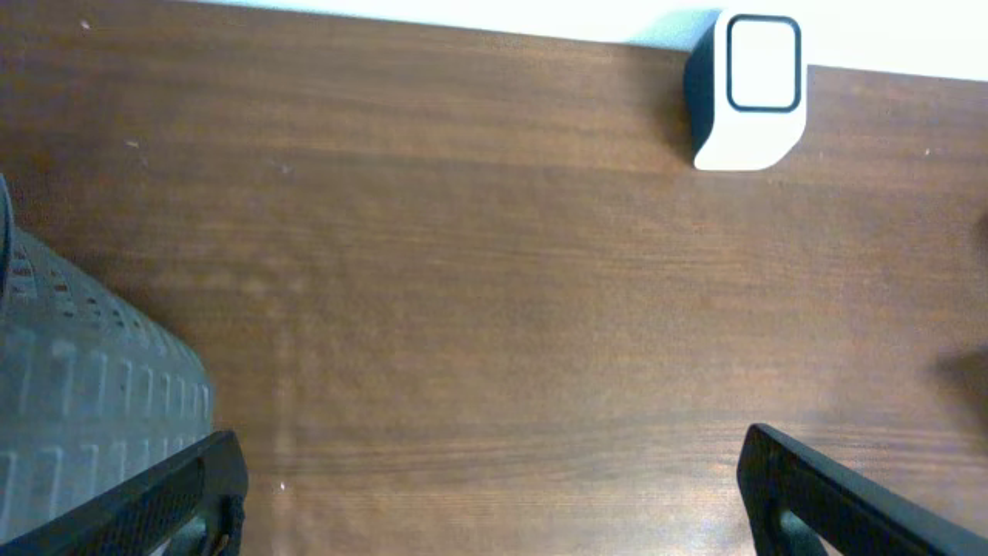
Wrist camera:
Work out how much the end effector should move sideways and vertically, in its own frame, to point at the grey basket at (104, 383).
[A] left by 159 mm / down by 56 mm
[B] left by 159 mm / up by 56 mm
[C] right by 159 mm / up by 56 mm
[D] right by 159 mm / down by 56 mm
A
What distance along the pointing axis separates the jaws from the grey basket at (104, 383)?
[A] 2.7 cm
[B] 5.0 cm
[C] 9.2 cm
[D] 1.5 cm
C
